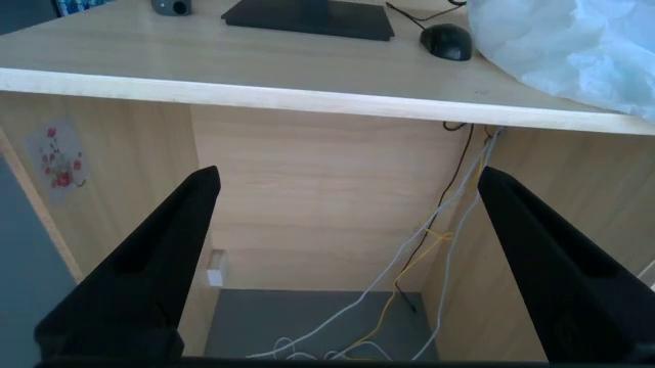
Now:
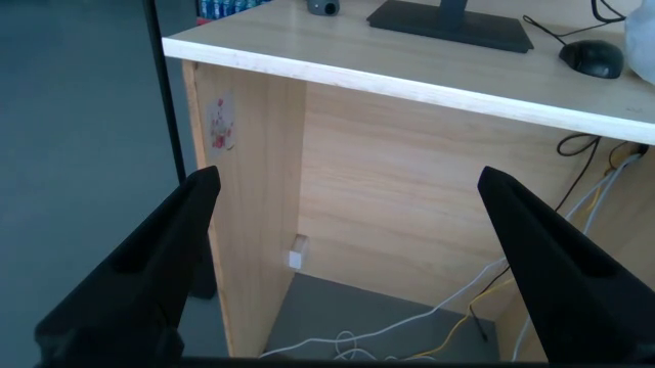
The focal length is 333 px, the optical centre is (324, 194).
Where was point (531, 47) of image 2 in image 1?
[393, 34]
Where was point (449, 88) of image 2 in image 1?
[299, 91]
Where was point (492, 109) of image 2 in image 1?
[348, 108]
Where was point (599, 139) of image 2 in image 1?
hidden
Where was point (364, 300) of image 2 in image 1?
[296, 301]
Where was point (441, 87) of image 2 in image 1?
[290, 91]
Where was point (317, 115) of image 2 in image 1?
[205, 122]
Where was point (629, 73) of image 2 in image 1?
[477, 54]
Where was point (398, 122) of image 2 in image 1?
[292, 119]
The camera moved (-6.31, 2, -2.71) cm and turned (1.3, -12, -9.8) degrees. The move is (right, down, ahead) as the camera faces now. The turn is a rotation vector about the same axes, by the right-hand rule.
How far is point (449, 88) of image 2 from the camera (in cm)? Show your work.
Same point in image 1: (299, 91)
Lens distortion: small
Corrected for the turn = (299, 91) rotated by (-1.3, 12, 9.8) degrees = (386, 101)
Disparity in x = 386 − 449 = -63 px
Pixels from centre = 386 − 324 = 62 px
Depth = (focal length × move right − pixels from centre × move ahead) / disparity = (333 × (-6.31) − 62 × (-2.71)) / (-63) = (-2101.23 − (-168.02)) / (-63) = -1933.21 / (-63) = 30.7 cm
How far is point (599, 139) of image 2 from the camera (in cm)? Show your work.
Same point in image 1: hidden, so can't triangulate
Estimated depth ≈ 71.8 cm
